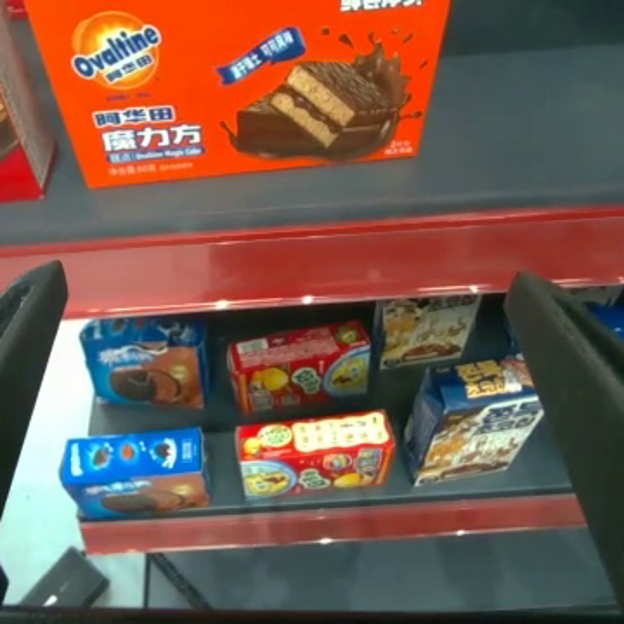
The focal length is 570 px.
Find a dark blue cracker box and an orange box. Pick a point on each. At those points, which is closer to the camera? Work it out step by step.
Dark blue cracker box: pixel (130, 475), depth ≈ 50.0 cm
Orange box: pixel (208, 87), depth ≈ 24.4 cm
Depths: 24.4 < 50.0
Answer: orange box
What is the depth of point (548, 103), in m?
0.31
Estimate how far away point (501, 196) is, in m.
0.26
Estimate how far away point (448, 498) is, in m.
0.56
